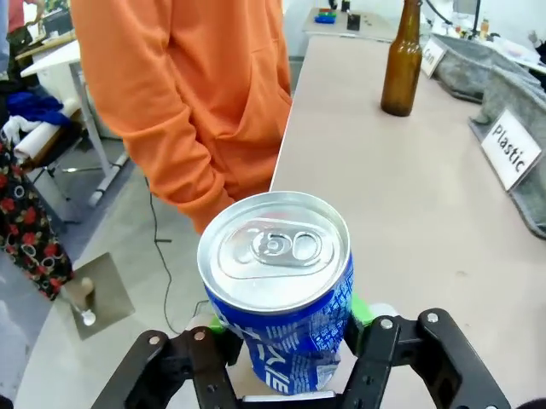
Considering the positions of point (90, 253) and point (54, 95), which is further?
point (54, 95)

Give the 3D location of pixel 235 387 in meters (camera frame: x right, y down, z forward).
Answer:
(-0.026, 0.119, 0.182)

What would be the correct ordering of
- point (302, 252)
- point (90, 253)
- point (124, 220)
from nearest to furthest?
point (302, 252) < point (90, 253) < point (124, 220)

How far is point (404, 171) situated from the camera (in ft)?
1.135

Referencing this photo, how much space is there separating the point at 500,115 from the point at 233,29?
1.334 feet

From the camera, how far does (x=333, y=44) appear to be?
2.474 feet

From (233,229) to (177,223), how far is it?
143.1cm

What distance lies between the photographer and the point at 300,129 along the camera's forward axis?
0.416 m

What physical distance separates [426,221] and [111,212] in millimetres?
1624

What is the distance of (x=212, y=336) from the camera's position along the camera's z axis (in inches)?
4.13

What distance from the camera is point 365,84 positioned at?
540 millimetres

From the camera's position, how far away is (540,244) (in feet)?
0.843

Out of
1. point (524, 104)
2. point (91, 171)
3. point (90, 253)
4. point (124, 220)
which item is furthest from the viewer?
point (91, 171)

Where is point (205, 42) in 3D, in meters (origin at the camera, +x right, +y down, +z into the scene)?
(-0.097, -0.236, 0.384)

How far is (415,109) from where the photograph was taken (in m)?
0.471

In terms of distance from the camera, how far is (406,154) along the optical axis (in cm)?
37.3

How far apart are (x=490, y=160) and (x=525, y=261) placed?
0.175 metres

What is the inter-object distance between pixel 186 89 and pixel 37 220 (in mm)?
759

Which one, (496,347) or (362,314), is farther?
(496,347)

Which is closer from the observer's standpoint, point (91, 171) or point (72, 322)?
point (72, 322)

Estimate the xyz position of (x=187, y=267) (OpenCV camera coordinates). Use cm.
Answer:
(-37.1, 24.9, 127.2)

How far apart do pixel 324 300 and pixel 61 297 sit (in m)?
1.453

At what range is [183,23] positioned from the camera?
357mm
